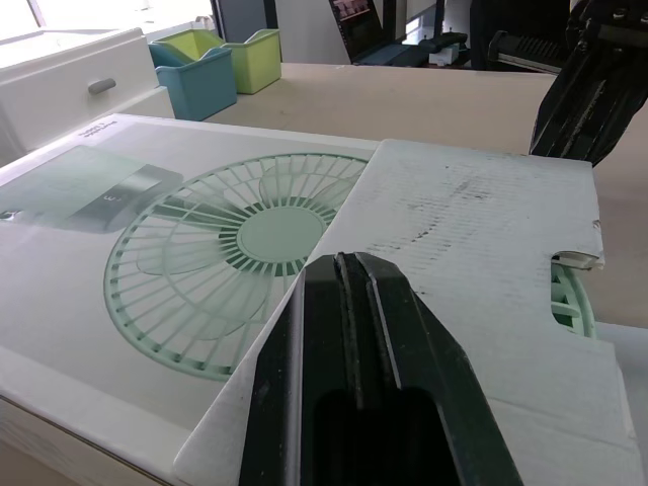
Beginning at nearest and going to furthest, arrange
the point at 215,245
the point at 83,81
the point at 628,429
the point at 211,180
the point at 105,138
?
1. the point at 628,429
2. the point at 215,245
3. the point at 211,180
4. the point at 105,138
5. the point at 83,81

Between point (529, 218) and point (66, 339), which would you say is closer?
point (66, 339)

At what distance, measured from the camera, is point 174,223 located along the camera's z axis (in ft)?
0.476

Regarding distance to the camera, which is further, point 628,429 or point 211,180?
point 211,180

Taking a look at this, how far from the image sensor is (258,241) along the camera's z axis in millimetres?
134

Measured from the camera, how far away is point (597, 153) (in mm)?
163

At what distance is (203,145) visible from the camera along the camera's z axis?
195 mm

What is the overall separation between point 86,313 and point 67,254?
3.3cm

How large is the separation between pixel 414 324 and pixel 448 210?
0.085 metres

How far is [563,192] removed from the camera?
0.480ft

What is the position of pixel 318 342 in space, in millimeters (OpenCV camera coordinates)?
(-1, 15, 61)

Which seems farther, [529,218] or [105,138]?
[105,138]

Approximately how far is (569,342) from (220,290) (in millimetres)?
92

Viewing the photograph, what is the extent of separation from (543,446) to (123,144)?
0.213 meters

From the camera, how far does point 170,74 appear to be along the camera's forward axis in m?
0.403

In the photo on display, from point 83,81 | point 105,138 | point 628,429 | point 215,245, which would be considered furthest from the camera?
point 83,81

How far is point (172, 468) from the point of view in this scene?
0.077 metres

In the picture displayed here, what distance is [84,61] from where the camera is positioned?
0.327m

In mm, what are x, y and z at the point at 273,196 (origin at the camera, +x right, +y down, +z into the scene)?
(-20, -18, 155)

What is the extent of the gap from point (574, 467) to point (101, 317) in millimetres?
117

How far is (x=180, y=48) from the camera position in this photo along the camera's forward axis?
0.559 m

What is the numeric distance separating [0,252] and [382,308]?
0.461 feet

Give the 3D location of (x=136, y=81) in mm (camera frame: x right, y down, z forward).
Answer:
(-182, -154, 379)
